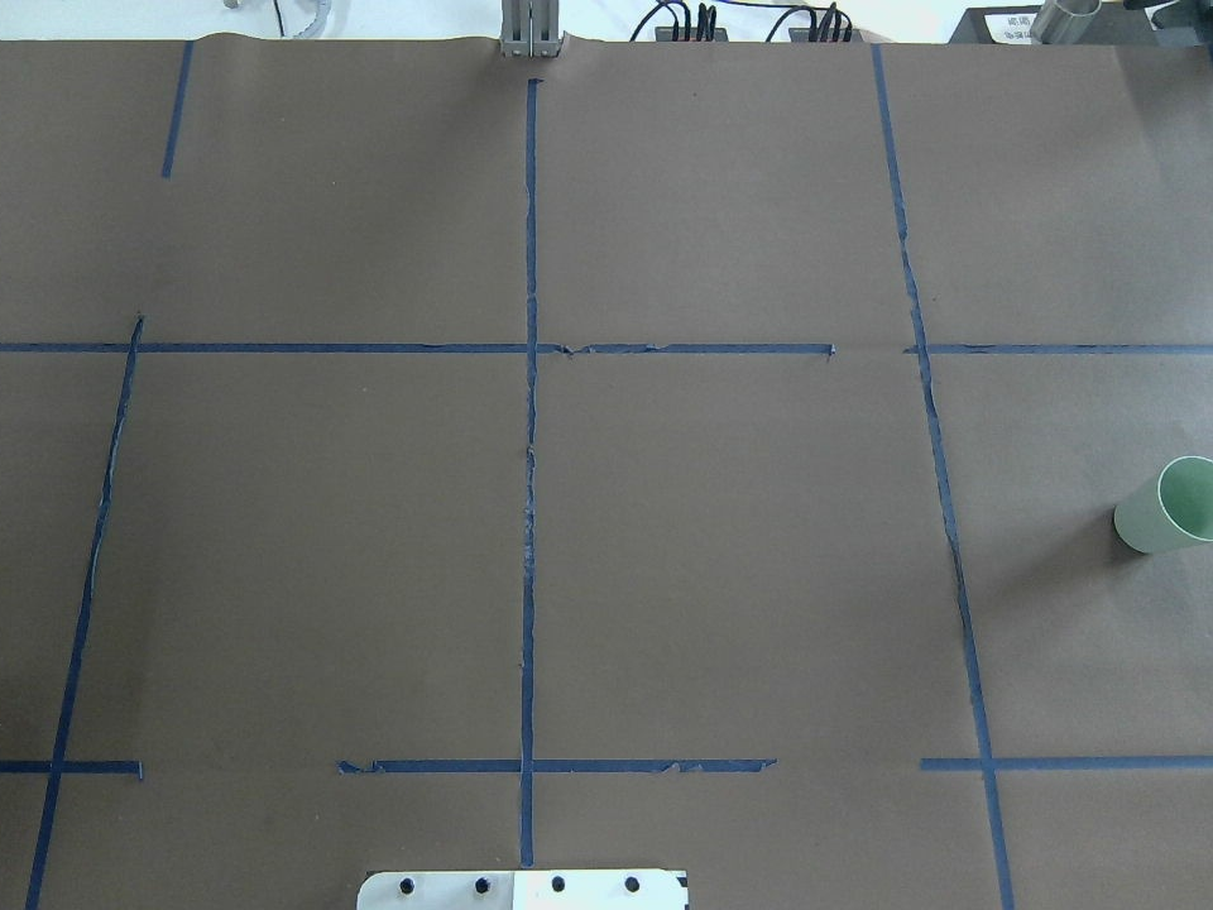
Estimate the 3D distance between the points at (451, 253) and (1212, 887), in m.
0.891
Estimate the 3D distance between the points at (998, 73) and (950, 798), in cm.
80.3
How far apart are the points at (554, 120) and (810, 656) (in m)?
0.635
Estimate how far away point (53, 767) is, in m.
0.753
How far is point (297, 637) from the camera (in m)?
0.793
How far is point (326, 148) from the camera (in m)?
0.984
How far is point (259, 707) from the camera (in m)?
0.771
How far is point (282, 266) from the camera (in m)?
0.930
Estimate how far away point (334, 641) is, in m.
0.793
